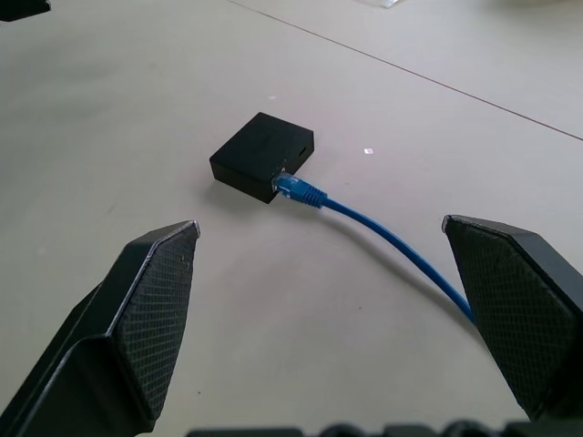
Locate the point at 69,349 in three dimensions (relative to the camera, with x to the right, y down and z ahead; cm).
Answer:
(-3.5, 2.1, 5.7)

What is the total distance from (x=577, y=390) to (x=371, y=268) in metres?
0.129

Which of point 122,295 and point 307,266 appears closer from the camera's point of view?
point 122,295

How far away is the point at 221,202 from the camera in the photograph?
22.4cm

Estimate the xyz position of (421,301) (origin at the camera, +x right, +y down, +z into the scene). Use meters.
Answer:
(0.065, 0.041, 0.174)

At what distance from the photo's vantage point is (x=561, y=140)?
0.790 ft

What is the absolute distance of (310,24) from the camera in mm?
369

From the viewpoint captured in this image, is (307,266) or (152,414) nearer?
(152,414)

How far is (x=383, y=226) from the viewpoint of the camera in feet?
0.665

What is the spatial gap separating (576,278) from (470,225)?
0.028 meters

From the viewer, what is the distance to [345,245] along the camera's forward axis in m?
0.197

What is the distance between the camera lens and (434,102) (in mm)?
278

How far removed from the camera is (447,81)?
29.4 cm

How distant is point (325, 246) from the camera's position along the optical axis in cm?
19.8

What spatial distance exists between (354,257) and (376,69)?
195 mm

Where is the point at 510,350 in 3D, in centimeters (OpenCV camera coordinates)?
(4.6, 2.7, 7.3)

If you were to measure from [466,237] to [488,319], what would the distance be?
21 mm

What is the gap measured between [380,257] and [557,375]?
0.131 m

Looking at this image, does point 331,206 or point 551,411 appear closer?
point 551,411

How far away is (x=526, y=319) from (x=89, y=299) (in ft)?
0.271

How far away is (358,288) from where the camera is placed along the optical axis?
0.593 ft
